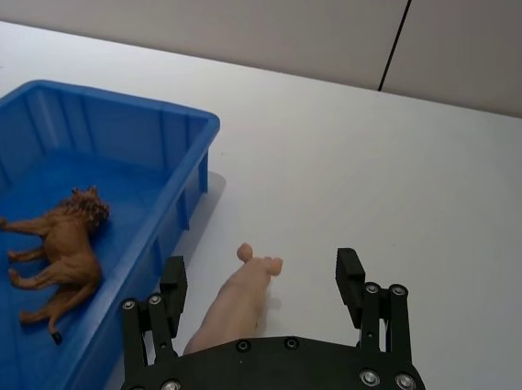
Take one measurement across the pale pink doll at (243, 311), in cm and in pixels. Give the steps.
True size ~ 2.9 cm
Edges: (216, 297), (260, 321)
Size in the image = sqrt((260 - 216)**2 + (321 - 297)**2) = 50 px
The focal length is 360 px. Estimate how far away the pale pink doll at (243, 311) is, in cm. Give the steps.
Depth = focal length * true size / size in the image = 360 * 2.9 / 50 = 20.9 cm
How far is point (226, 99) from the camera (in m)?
0.471
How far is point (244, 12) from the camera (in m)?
0.510
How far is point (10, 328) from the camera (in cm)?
22.4
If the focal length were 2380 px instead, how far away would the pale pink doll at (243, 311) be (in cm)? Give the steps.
Depth = focal length * true size / size in the image = 2380 * 2.9 / 50 = 138.0 cm
